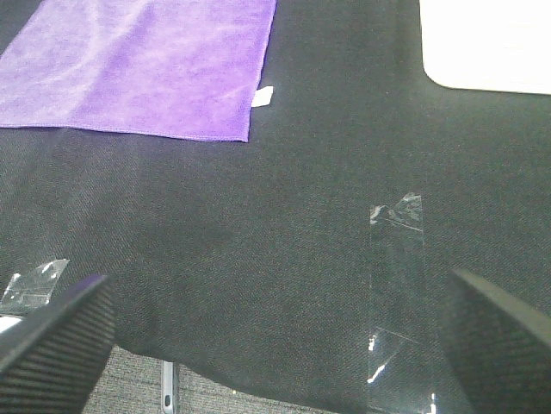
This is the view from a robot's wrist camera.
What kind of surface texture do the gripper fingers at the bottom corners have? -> The gripper fingers have a ridged surface with parallel lines.
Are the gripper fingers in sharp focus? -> No, they are blurry.
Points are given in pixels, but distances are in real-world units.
What is the Euclidean distance between the spot at (x=80, y=200) and the spot at (x=270, y=257)? -> Best guess: 184 mm.
How far would I have to move to get from the tag at (x=264, y=96) to the spot at (x=139, y=141) in a straight line? -> I'd say 137 mm.
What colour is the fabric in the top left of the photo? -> The fabric in the top left is purple.
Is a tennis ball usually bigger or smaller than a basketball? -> A tennis ball is much smaller than a basketball.
